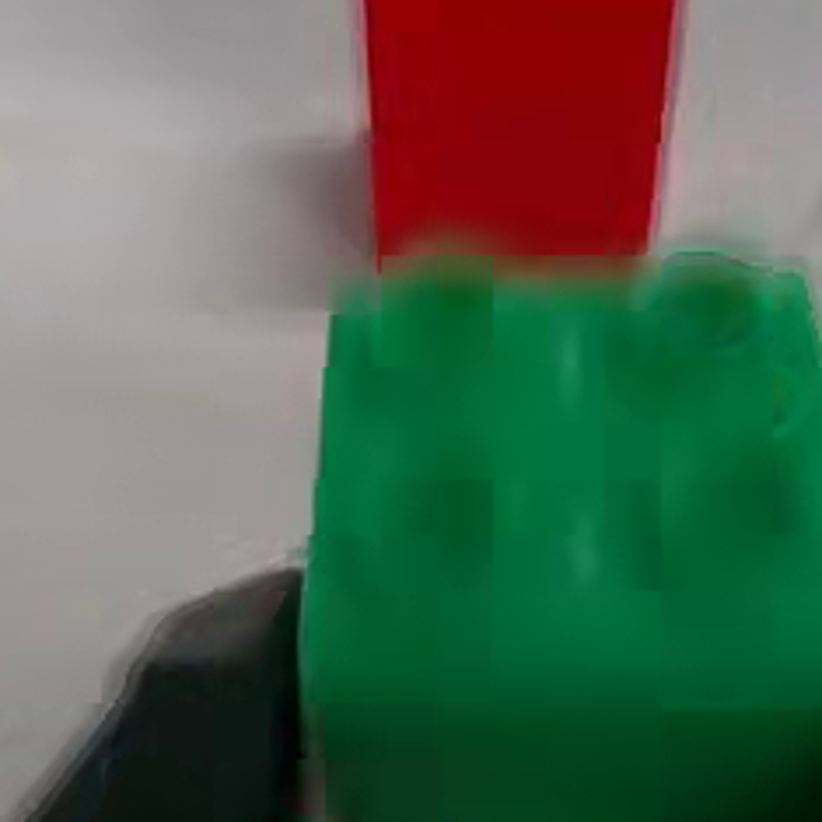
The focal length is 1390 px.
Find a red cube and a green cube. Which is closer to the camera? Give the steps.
Red cube: pixel (522, 26), depth ≈ 13.0 cm
Green cube: pixel (585, 620), depth ≈ 7.5 cm
Compare the depths: 7.5 < 13.0
Closer: green cube
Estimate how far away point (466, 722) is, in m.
0.075
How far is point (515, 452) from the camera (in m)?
0.083
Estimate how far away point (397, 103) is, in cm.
13.6
